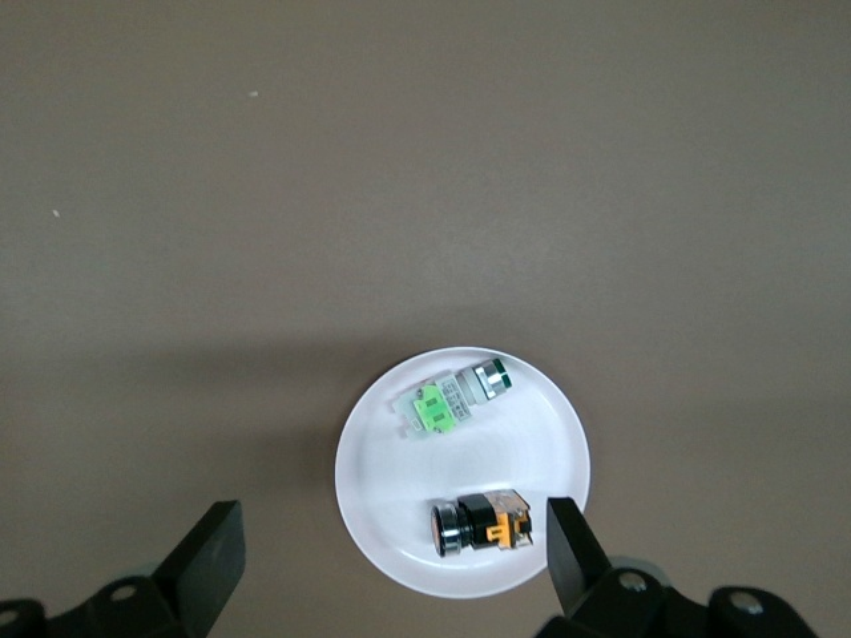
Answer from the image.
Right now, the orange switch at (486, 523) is 8 inches from the gripper tips.
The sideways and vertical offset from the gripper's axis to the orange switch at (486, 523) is 2 inches right and 4 inches down.
